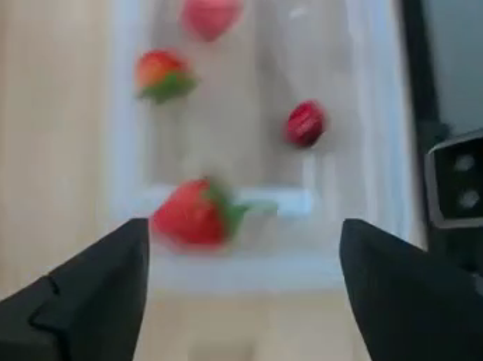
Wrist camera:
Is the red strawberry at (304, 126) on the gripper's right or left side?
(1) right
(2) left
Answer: (1)
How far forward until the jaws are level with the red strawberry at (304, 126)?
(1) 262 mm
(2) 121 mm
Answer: (2)
